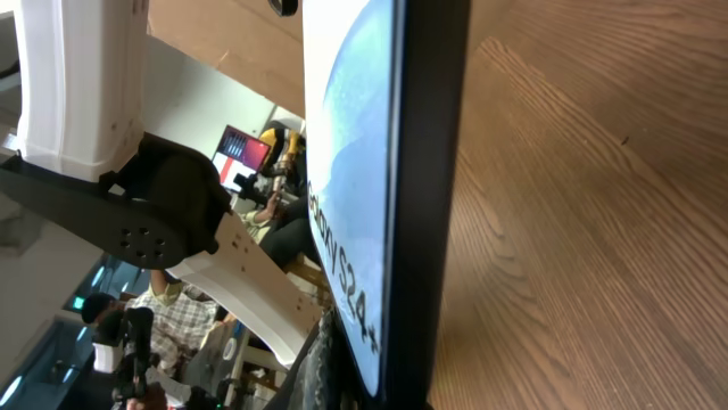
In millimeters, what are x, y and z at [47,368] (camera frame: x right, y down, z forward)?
(-2785, 1466, 3255)

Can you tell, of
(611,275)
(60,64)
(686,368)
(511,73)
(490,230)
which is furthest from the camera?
(511,73)

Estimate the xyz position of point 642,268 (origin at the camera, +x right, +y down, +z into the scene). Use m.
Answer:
(0.236, 0.054, 0.306)

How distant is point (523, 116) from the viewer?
1.743 feet

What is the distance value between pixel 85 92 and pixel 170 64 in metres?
4.062

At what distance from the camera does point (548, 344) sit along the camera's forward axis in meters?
0.348

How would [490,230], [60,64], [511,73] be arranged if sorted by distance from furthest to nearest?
1. [511,73]
2. [490,230]
3. [60,64]

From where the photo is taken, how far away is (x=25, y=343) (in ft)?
10.722

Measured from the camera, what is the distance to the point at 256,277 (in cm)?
35.8

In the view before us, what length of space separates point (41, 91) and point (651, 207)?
17.79 inches

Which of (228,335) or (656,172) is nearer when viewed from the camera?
(656,172)

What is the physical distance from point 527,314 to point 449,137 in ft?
1.298

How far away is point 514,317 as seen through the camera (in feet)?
1.294

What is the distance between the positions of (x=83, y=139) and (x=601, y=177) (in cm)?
44.4

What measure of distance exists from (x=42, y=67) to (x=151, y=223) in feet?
0.362

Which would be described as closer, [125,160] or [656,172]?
[125,160]

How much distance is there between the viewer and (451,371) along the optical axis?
440 mm

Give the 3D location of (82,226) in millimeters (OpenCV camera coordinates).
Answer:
(-196, 16, 259)

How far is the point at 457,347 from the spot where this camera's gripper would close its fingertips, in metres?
0.398

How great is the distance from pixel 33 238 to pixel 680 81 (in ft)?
16.128

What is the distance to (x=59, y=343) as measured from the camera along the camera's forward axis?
3374mm

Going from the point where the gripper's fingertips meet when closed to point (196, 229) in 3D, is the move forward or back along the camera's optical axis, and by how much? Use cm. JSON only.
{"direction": "forward", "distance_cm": 18.9}

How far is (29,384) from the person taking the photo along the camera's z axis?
3158 millimetres

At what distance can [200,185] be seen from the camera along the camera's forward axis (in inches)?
11.69

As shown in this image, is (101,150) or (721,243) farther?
(721,243)

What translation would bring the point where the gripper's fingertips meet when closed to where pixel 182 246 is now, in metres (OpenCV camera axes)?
(-0.133, -0.002, 0.181)

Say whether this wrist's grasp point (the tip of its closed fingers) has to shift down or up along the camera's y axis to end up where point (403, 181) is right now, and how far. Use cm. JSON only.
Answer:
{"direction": "up", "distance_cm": 3.8}
